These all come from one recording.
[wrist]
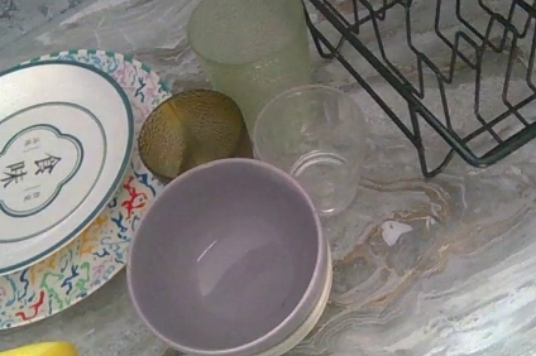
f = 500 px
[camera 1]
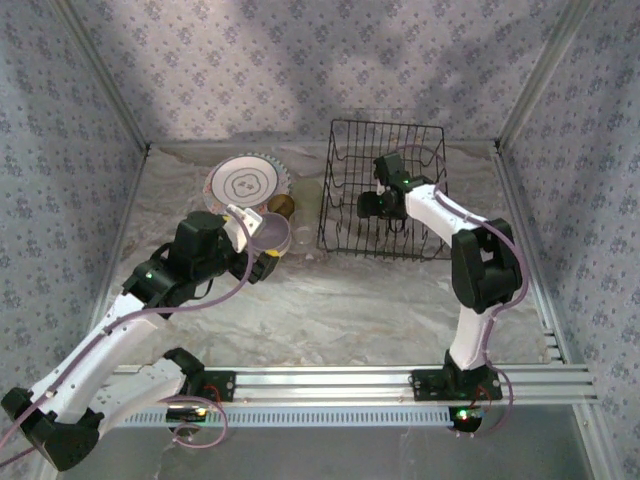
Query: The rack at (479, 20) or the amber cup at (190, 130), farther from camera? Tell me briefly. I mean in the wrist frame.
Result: The rack is farther.
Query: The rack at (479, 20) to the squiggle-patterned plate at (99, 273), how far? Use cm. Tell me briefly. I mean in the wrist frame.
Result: Best guess: 38.4 cm.
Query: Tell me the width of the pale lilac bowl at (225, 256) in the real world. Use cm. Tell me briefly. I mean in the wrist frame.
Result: I'd estimate 11.8 cm.
